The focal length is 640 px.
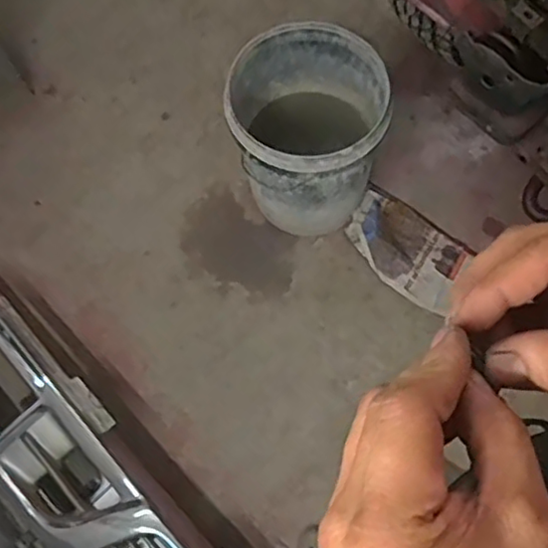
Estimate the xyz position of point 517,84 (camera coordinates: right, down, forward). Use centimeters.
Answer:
(31.6, -24.6, 81.1)

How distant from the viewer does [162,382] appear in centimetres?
141.6

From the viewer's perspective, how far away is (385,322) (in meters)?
1.43

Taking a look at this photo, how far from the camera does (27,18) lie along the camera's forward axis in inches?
72.86

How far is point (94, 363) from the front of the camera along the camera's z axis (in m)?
1.44

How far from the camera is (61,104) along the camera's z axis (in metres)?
1.76

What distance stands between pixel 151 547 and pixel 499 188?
1.10 metres

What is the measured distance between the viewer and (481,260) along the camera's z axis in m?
0.26

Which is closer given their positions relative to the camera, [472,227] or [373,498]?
[373,498]

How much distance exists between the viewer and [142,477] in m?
1.18

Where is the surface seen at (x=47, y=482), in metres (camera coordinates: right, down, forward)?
(-0.404, 0.374, 1.159)

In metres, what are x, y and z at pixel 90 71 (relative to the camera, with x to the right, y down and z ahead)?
(-0.496, -0.549, 1.789)

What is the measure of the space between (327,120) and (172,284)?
51.5 cm

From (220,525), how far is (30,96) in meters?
1.15

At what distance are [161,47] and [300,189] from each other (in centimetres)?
77.1

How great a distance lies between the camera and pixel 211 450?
1356 millimetres

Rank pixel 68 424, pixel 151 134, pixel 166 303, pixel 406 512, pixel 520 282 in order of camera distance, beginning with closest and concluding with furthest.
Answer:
pixel 406 512 → pixel 520 282 → pixel 68 424 → pixel 166 303 → pixel 151 134

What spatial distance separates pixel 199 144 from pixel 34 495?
0.93m

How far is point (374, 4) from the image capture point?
5.581 feet

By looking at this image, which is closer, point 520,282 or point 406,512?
point 406,512

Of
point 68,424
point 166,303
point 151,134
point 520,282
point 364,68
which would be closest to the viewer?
point 520,282

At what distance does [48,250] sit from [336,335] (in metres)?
0.68

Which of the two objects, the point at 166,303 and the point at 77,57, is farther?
the point at 77,57
